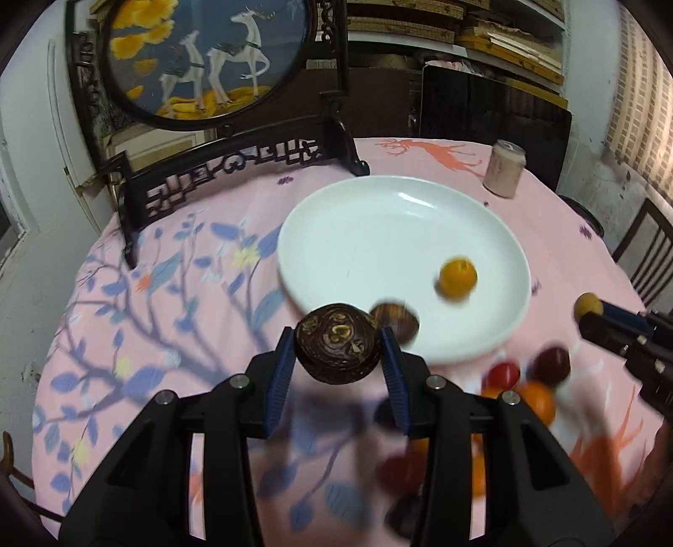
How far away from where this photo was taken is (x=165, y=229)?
1.019 feet

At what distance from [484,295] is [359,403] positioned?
15.8 centimetres

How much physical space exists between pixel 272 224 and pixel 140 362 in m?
0.221

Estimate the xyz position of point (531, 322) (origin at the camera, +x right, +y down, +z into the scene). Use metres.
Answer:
(0.201, 0.058, 0.206)

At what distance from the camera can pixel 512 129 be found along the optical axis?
3.922 feet

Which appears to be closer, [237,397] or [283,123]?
[237,397]

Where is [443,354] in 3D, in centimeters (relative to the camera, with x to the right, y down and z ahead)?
(7.1, 5.8, 15.5)

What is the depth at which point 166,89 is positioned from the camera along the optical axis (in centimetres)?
21.7

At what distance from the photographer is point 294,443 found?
0.479 feet

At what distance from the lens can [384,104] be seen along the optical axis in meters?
0.929

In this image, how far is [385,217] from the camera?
0.308 metres

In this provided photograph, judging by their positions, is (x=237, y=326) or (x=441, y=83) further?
(x=441, y=83)

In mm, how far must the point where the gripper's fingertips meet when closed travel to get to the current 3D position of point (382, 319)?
63

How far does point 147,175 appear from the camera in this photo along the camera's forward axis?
27.8cm

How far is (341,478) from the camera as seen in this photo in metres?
0.129

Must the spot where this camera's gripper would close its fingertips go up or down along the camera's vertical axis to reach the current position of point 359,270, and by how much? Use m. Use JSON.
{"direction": "up", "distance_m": 0.031}

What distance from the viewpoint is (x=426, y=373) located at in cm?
8.5

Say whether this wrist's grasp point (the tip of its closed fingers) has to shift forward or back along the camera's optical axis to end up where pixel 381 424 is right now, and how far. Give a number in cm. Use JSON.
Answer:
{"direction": "forward", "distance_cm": 2.6}

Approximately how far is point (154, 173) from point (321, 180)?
10.20 inches

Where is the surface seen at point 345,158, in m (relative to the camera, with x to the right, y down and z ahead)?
(0.016, -0.179, 0.403)

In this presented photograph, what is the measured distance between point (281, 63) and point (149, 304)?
14.17 inches

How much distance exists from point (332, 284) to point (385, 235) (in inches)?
3.62

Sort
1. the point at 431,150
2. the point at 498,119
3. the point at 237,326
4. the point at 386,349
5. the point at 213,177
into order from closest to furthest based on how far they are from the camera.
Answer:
the point at 386,349 < the point at 237,326 < the point at 213,177 < the point at 431,150 < the point at 498,119

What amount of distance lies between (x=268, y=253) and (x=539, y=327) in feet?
0.995

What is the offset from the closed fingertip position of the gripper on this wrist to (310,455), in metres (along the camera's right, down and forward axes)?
(-0.018, 0.093, 0.010)

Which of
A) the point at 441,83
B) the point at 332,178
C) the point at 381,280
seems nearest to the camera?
the point at 381,280

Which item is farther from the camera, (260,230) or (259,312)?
(260,230)
